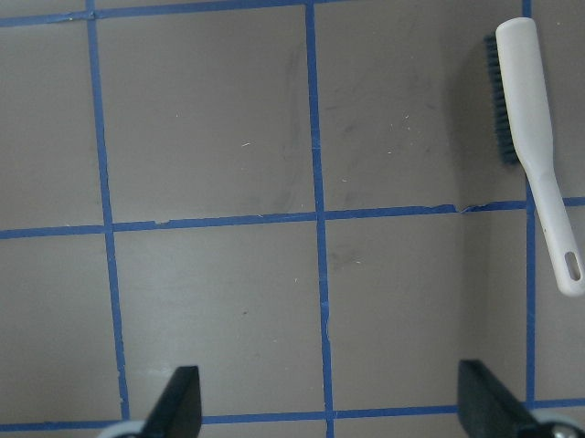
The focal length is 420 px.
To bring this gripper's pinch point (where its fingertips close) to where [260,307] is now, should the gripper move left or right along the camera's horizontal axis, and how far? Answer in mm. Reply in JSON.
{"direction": "left", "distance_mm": 50}

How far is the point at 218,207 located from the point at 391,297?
225 millimetres

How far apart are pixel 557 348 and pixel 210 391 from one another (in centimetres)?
40.9

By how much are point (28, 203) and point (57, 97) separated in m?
0.127

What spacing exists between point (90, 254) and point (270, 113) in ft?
0.866

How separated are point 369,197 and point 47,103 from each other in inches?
14.91

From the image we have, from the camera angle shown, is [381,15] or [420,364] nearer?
[381,15]

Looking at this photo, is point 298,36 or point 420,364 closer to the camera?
point 298,36

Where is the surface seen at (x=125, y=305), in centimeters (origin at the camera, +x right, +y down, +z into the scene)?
(-19.7, 9.9, 49.6)

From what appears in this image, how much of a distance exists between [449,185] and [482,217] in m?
0.053

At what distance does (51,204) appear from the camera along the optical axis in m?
0.488

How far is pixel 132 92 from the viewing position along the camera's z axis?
0.474 m

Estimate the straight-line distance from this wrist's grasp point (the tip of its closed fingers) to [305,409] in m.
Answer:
0.382

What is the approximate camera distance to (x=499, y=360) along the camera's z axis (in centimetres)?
49.4

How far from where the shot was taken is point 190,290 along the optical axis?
1.619ft

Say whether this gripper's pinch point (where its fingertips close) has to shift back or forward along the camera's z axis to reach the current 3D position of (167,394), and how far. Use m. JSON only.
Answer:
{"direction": "back", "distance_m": 0.037}

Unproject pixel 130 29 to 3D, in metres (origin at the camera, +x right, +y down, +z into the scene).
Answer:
(-0.181, -0.212, 0.468)

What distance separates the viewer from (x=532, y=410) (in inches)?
19.60

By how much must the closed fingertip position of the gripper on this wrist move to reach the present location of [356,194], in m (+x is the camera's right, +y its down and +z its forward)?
(0.058, -0.087, 0.319)

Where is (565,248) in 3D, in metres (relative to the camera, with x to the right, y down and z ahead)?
(0.256, 0.027, 0.399)

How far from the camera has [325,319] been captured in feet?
1.619

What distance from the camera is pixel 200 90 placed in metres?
0.473

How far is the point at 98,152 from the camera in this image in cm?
48.1

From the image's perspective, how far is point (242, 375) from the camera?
19.74 inches
